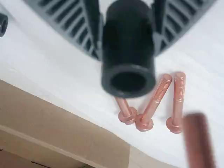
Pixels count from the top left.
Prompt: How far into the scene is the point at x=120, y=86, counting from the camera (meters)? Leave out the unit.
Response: 0.116

